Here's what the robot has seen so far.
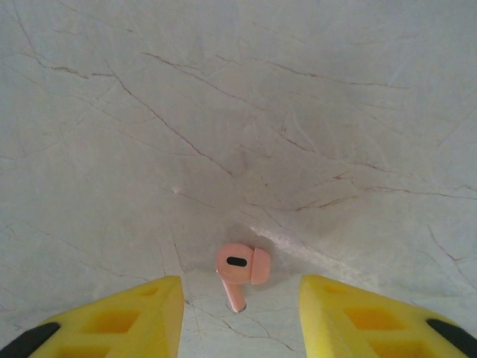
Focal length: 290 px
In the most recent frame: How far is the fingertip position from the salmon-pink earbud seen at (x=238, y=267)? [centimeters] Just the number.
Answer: 1.6
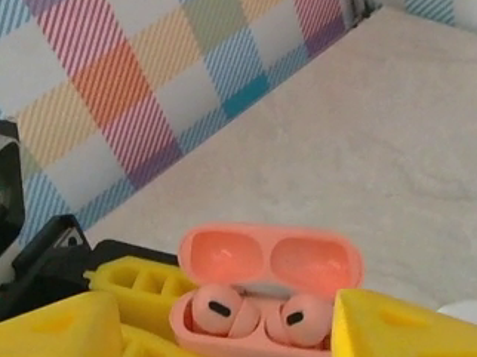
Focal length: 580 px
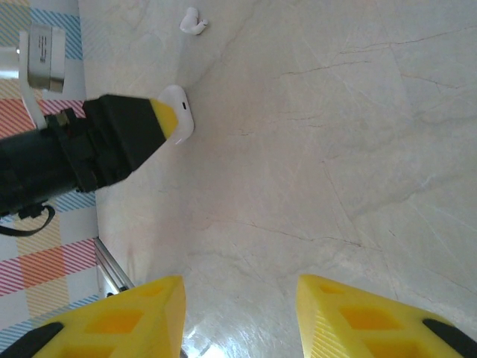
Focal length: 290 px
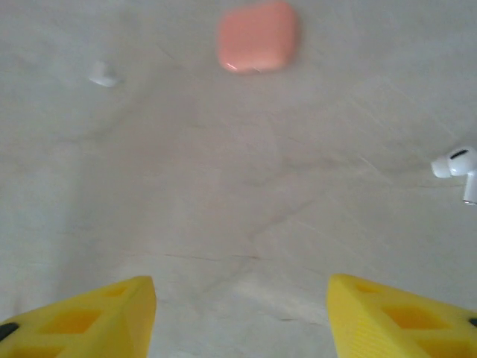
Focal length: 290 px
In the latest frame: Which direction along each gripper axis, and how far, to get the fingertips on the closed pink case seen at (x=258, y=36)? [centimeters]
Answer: 1.4 right, 7.3 up, 16.0 forward
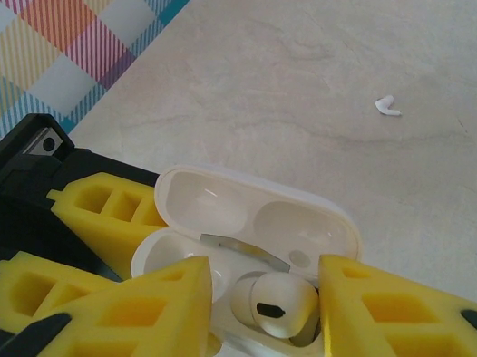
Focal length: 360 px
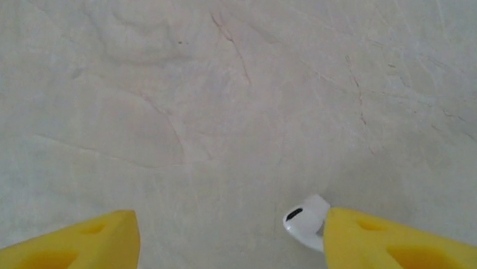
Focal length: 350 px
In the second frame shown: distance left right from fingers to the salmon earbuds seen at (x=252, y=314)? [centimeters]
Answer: 1.0 right
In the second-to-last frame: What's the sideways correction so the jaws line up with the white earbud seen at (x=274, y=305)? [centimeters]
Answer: 0.3 right
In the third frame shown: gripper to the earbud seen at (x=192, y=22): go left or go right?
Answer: left
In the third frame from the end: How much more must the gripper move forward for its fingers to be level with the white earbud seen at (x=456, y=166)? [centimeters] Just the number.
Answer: 8.1
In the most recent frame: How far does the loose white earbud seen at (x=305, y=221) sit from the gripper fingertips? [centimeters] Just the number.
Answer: 8.4
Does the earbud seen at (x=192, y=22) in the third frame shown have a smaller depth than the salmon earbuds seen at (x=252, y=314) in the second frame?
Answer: No.
